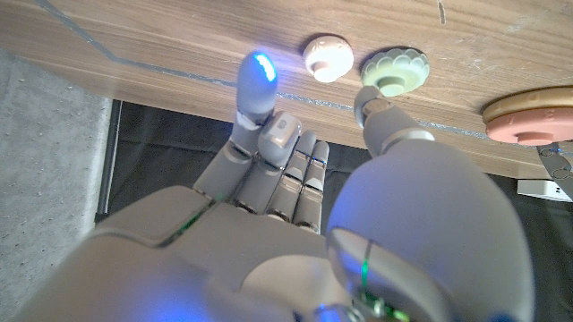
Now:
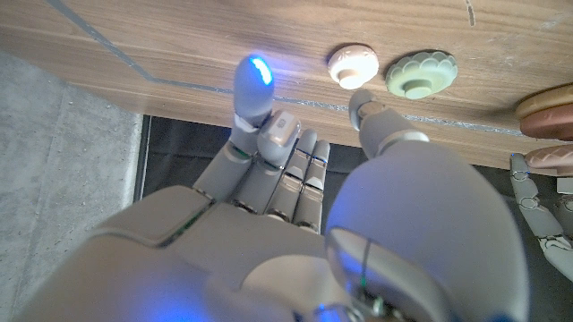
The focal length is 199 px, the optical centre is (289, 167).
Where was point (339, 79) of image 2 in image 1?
[313, 71]
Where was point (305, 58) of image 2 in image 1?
[279, 46]
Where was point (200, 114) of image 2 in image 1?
[175, 101]
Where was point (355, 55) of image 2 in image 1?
[329, 47]
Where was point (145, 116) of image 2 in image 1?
[115, 101]
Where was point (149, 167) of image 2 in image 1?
[118, 156]
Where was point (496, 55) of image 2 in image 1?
[465, 56]
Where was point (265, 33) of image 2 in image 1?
[235, 15]
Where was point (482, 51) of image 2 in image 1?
[452, 52]
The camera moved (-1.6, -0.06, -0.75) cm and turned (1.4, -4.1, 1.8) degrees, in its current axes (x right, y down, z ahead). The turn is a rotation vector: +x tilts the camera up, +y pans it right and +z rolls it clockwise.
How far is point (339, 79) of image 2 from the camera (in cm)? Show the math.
Same point in image 1: (313, 71)
Lens distortion: small, but non-square pixels can throw off triangulation
Depth ≈ 20.7 cm
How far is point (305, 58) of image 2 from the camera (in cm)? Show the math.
Same point in image 1: (279, 46)
Lens distortion: small, but non-square pixels can throw off triangulation
Depth ≈ 22.1 cm
